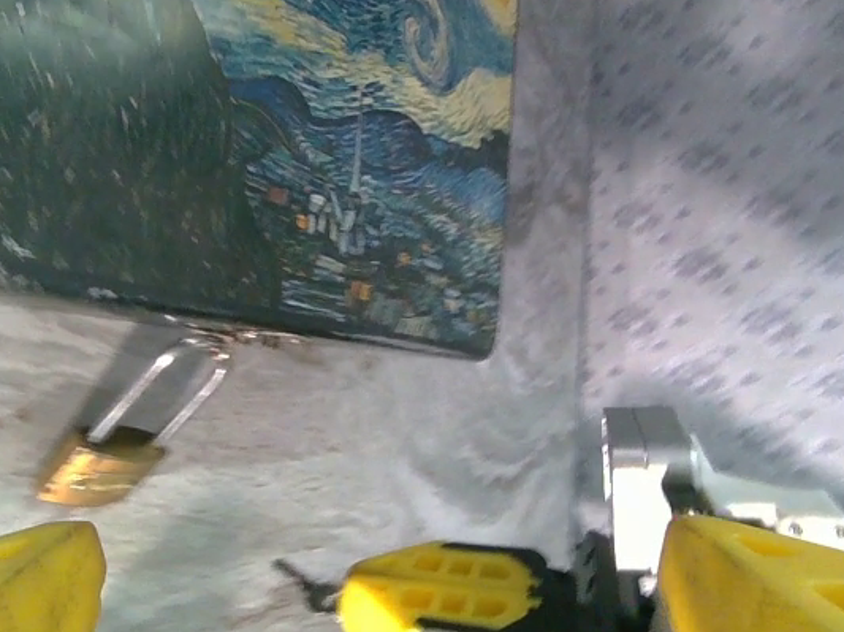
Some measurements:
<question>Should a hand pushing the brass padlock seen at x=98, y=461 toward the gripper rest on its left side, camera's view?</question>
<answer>yes</answer>
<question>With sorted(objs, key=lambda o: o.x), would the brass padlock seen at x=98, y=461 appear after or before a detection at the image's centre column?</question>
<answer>before</answer>
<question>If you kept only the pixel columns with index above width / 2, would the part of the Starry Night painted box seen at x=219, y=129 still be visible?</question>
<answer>no</answer>
